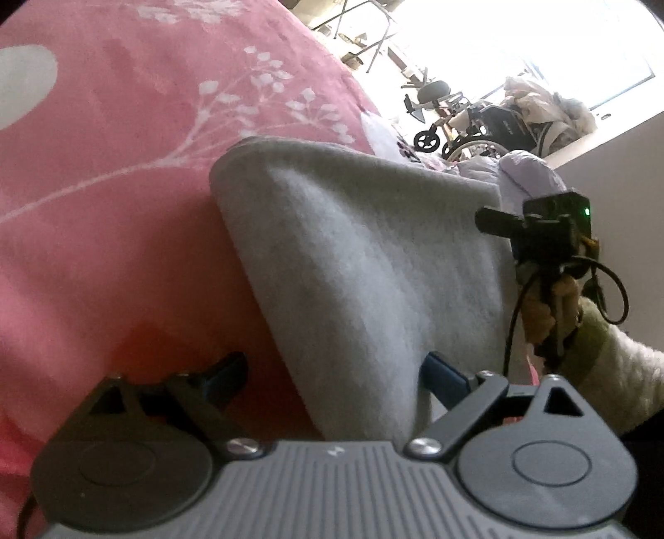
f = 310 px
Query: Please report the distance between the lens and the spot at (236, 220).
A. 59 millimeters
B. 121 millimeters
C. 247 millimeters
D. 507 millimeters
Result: B.
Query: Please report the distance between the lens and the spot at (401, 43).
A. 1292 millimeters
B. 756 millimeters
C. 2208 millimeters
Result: C.
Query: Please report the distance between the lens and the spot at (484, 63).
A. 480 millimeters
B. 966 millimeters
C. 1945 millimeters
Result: C.
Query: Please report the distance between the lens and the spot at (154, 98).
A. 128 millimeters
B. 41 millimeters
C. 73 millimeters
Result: A.
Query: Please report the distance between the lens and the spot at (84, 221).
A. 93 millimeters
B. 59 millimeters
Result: A.
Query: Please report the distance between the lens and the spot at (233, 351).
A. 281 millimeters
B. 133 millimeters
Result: B.
